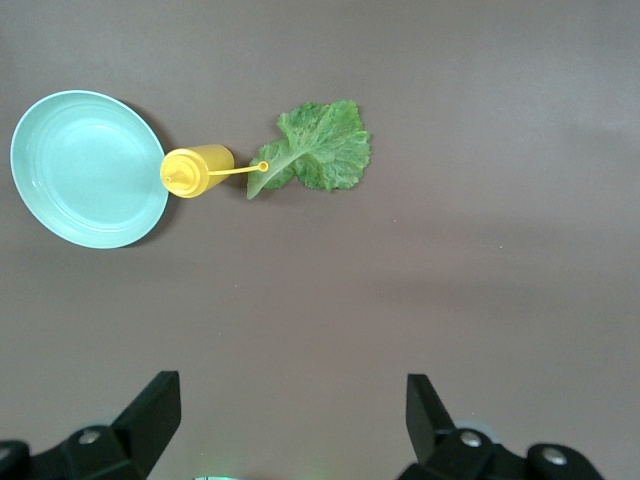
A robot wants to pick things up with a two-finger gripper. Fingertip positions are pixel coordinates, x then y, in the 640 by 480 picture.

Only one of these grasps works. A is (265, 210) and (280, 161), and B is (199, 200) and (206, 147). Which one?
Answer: B

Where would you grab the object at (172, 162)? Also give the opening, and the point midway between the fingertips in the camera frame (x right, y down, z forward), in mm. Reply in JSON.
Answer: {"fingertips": [[197, 139], [201, 202]], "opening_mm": 63, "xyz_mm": [-124, -71, 389]}

